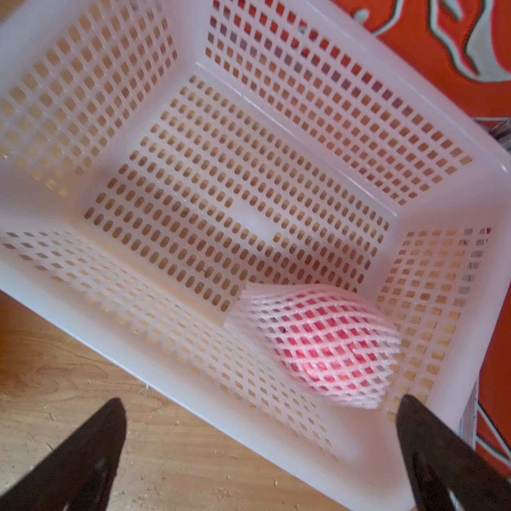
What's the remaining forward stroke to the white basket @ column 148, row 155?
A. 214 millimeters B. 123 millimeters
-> A.
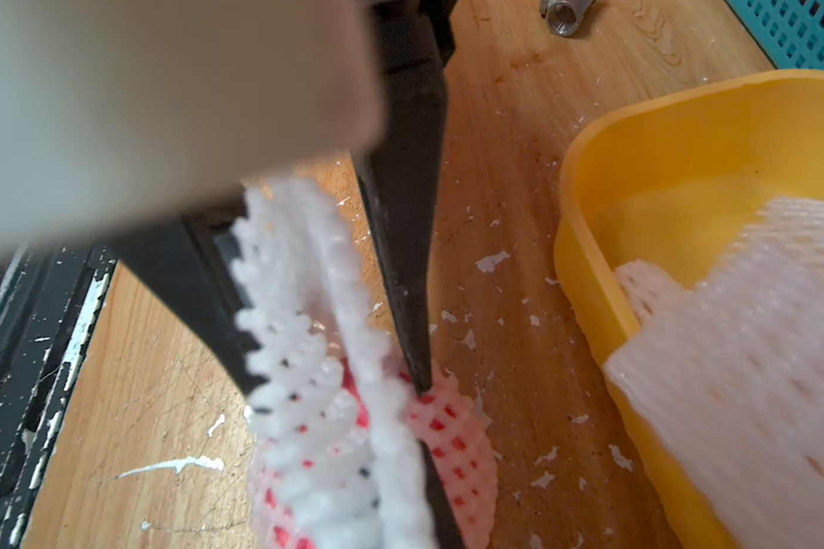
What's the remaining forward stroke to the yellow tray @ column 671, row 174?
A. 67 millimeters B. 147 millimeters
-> B.
